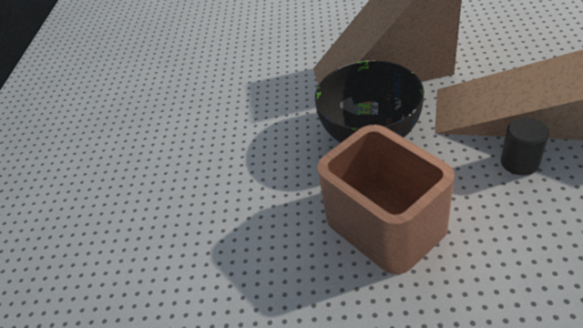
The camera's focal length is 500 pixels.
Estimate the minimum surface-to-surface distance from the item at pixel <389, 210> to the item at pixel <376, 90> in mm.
9 mm
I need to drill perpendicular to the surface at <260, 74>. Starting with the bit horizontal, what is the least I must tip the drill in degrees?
90 degrees
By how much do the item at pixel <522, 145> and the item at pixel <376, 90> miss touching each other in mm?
59 mm
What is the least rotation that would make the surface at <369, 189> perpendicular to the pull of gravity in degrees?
1 degree
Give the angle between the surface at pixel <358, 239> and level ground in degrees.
90 degrees
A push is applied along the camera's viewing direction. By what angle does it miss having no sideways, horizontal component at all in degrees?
44 degrees
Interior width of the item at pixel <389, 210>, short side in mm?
45 mm
